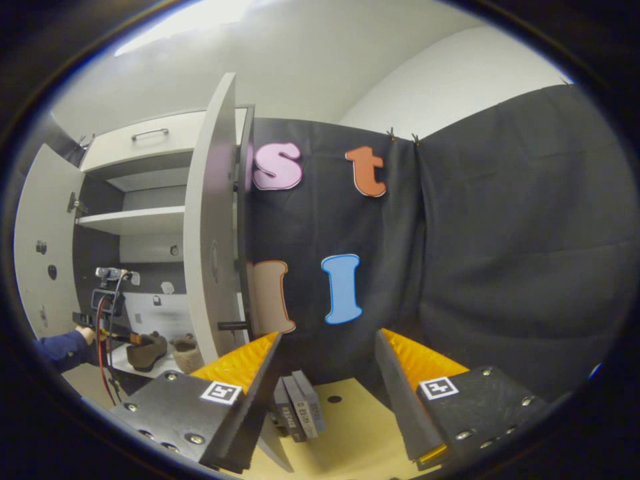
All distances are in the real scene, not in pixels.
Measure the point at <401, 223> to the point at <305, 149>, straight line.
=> 0.550 m
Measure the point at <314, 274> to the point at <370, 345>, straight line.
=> 0.452 m
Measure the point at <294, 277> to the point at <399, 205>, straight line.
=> 0.566 m
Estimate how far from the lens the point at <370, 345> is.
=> 0.822 m
